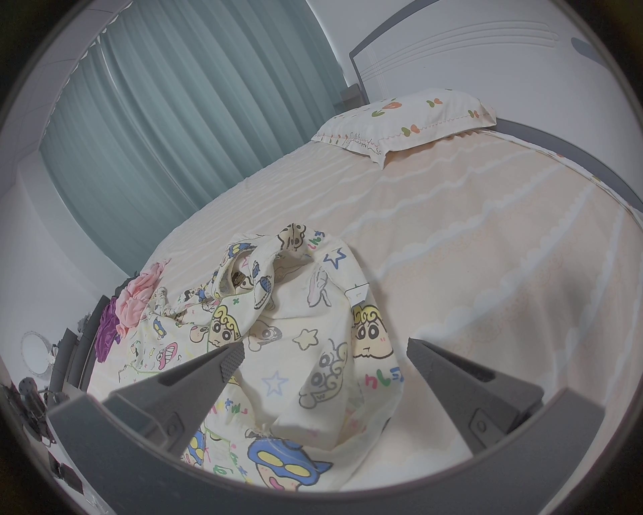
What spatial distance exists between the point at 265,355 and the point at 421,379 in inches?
4.90

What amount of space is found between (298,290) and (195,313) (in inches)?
7.50

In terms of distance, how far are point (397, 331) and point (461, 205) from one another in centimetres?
17.2

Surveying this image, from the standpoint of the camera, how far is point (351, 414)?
0.088 metres

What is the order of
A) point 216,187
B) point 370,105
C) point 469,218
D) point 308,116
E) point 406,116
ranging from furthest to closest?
point 216,187, point 308,116, point 370,105, point 406,116, point 469,218

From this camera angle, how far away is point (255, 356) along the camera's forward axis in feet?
0.457

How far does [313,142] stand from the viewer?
2.785 feet

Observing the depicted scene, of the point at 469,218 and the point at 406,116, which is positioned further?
the point at 406,116

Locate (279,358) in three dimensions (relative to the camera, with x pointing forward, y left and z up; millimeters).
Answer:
(133, 35, -85)

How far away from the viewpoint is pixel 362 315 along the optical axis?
0.121 meters

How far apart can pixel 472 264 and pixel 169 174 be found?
6.313ft

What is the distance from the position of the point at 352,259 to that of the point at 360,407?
0.388 feet

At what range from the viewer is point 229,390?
4.59 inches

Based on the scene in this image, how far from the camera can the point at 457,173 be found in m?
0.210

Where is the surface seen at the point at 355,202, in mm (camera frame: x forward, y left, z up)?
(262, -53, 87)

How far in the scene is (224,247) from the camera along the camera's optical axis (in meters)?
0.362

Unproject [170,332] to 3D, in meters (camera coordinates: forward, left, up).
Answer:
(0.219, 0.253, -0.125)

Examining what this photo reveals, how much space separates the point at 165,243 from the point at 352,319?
1.421 meters

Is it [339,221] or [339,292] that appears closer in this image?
[339,292]

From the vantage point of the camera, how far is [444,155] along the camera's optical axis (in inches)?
10.28

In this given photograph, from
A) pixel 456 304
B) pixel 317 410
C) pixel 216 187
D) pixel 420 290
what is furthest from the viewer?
pixel 216 187

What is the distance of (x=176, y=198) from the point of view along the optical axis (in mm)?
1281
